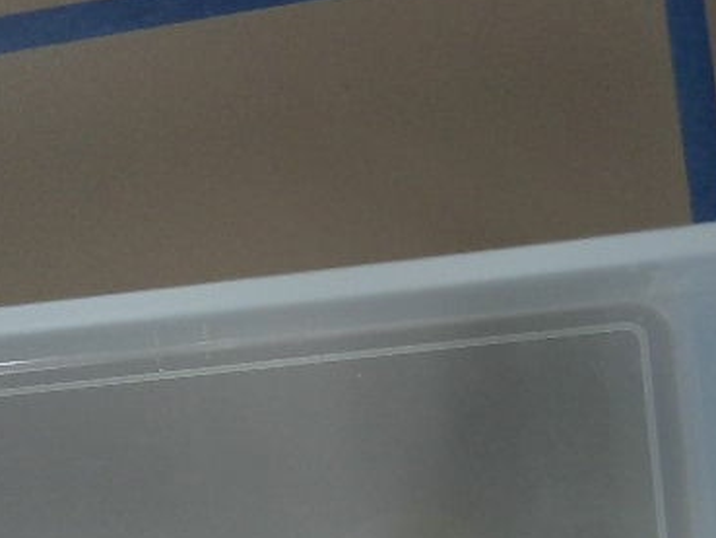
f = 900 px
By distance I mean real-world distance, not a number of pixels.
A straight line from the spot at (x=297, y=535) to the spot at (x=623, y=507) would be 8.6cm long.
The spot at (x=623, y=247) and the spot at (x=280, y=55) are 13.5cm apart.
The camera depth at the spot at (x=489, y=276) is 13.9cm.
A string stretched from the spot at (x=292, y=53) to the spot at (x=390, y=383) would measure 9.1cm.
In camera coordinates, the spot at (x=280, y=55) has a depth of 24.5cm.
